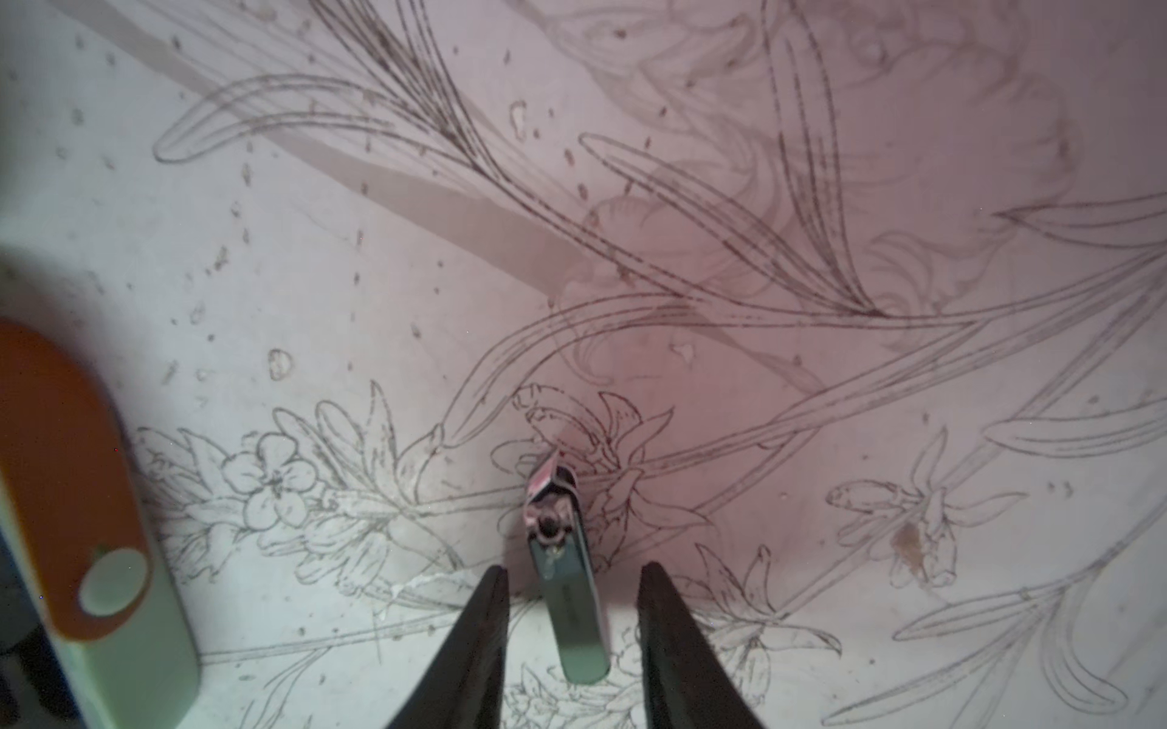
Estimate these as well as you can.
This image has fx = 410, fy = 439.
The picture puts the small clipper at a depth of 9.0cm.
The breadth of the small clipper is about 1.2cm.
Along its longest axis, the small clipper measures 5.3cm.
